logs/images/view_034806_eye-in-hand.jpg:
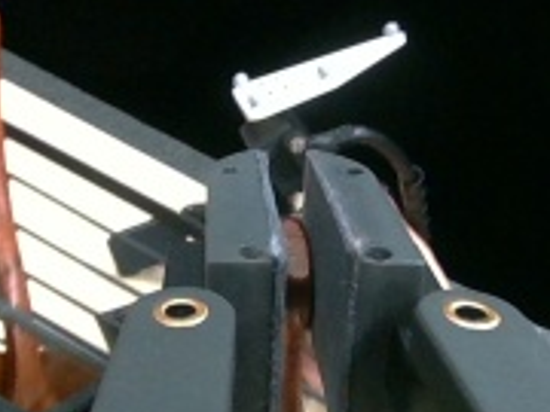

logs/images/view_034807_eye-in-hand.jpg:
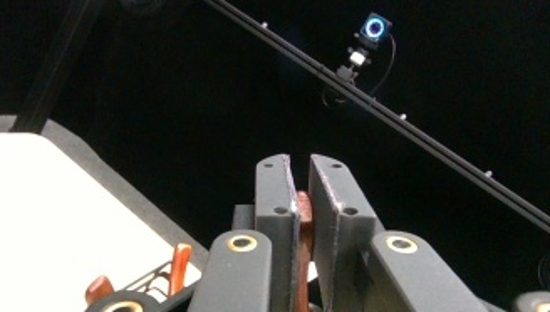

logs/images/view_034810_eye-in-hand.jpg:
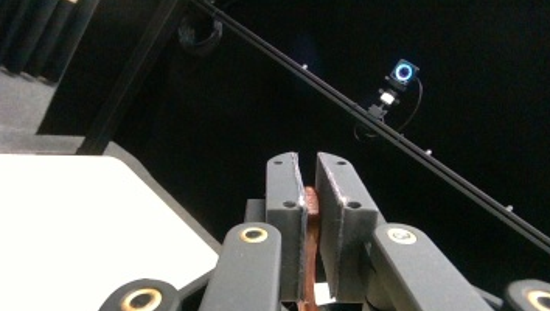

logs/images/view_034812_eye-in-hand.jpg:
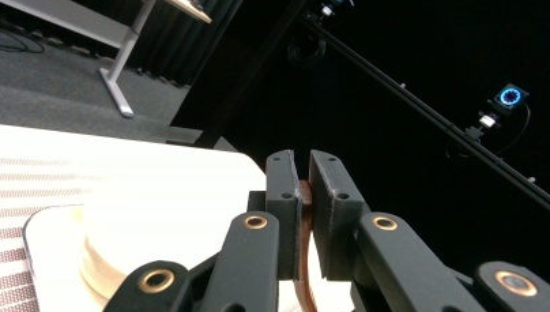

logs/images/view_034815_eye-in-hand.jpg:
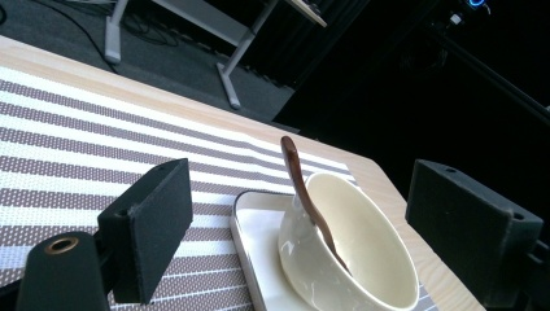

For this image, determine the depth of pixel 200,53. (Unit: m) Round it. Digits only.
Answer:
2.1
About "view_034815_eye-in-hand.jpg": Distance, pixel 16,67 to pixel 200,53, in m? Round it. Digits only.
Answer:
2.1
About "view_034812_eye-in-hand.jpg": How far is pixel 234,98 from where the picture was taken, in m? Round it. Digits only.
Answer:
1.7
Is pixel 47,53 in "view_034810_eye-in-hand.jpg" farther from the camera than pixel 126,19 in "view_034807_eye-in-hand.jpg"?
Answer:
Yes.
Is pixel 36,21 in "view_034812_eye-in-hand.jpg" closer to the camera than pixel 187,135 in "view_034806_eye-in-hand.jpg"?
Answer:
No.
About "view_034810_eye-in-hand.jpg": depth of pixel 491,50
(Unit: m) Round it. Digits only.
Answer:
1.1
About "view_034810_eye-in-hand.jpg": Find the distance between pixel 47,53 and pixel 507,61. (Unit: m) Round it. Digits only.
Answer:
2.6
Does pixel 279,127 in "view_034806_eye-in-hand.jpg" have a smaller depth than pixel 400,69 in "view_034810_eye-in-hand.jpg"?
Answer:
Yes.
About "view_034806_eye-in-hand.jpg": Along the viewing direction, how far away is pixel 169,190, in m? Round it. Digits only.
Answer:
0.4
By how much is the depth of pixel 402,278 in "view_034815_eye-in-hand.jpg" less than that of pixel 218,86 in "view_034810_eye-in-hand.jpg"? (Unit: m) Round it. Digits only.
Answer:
1.3
